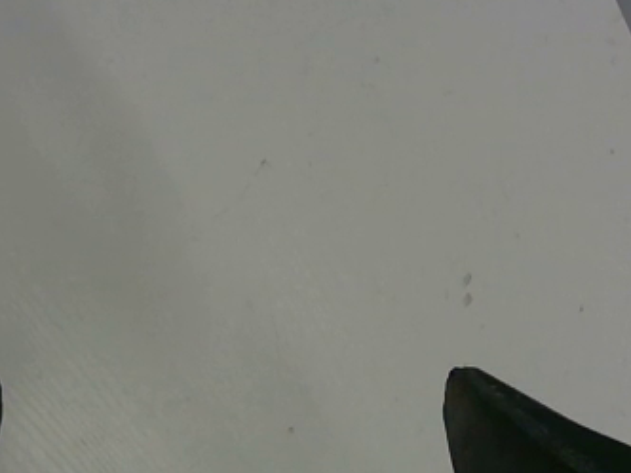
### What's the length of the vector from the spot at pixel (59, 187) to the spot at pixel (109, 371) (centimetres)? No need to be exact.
8 cm

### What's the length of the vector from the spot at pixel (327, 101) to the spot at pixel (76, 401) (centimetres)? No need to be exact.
19 cm

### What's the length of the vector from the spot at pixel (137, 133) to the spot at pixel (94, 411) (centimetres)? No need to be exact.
12 cm

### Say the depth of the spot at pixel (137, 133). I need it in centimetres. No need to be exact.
31 cm

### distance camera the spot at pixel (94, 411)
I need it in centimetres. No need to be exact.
29 cm

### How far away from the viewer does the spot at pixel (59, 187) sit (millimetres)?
291 mm

